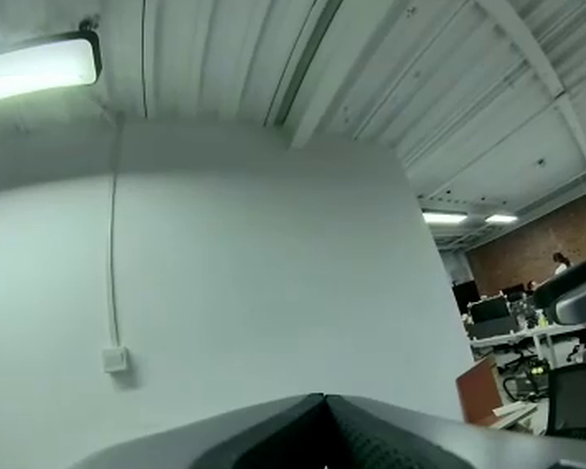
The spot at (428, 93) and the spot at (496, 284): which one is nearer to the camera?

the spot at (428, 93)

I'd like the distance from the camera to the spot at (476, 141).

roughly 2.2 meters

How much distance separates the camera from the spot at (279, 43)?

roughly 1.2 meters

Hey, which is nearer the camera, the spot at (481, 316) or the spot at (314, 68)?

the spot at (314, 68)

